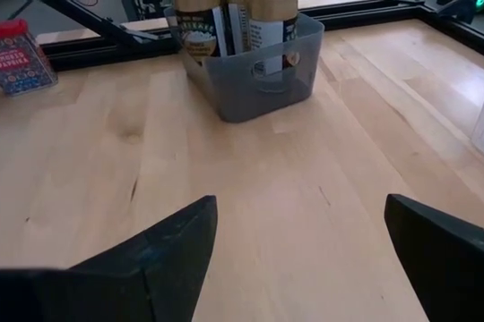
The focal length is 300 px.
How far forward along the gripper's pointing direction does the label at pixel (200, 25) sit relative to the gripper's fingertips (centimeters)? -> Approx. 27.2 centimeters.
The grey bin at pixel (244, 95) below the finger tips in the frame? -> No.
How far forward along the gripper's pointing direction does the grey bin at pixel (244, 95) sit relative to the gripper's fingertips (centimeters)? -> Approx. 22.5 centimeters.
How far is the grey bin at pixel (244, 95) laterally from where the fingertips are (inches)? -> Left by 1.7 inches.
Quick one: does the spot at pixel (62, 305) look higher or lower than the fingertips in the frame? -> Lower.
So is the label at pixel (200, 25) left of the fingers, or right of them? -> Left.
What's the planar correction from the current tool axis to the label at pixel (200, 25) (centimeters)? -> Left by 9.6 centimeters and up by 8.4 centimeters.
